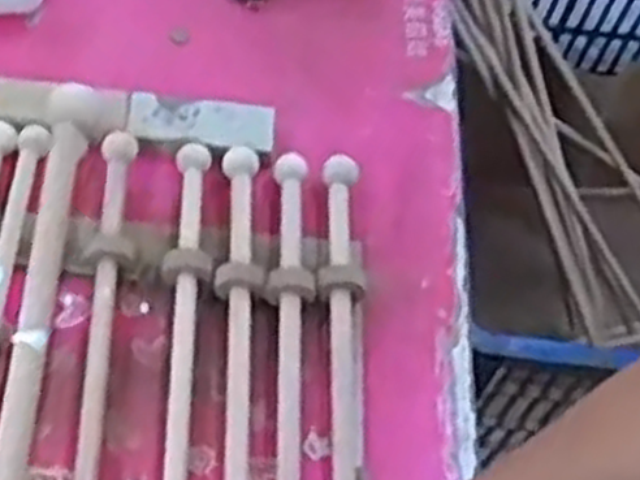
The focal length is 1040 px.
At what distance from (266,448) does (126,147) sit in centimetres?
17.2

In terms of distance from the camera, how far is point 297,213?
21.49 inches

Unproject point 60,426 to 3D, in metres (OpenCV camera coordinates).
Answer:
(-0.121, 0.087, 0.478)

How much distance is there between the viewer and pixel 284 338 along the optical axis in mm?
514

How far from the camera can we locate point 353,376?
512 mm

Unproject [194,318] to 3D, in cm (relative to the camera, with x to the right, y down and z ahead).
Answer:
(-6.2, 3.8, 50.8)

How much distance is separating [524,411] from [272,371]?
1.580 feet

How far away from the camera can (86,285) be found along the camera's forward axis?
521 mm

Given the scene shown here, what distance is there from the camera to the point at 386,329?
529 mm

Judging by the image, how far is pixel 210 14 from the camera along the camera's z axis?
62.6cm

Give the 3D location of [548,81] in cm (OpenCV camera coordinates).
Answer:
(23.6, -16.6, 110.4)

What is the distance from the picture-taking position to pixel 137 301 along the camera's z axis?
52.3cm

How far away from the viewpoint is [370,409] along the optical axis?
507 millimetres

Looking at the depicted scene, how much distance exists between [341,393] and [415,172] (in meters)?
0.138

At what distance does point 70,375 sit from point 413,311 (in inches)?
6.86

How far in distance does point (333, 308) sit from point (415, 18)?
8.51 inches

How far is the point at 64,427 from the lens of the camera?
0.479m
